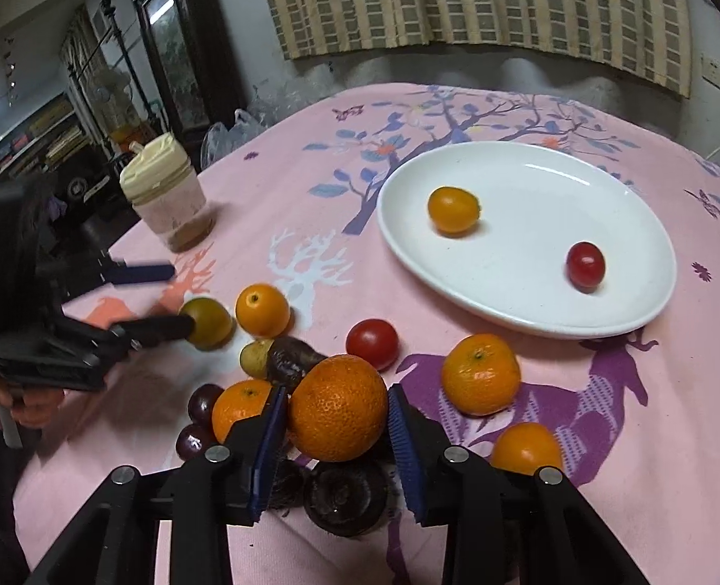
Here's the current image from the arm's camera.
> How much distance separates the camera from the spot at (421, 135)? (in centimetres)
The depth is 40.5 cm.
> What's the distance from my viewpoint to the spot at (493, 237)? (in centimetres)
Maybe 24.3 cm.
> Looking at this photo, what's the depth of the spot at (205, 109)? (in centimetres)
Around 129.8 cm.
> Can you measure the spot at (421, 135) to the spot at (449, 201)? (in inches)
8.9 in
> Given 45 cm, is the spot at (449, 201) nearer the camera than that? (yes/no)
Yes
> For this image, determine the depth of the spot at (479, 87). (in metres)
Its depth is about 0.863 m.
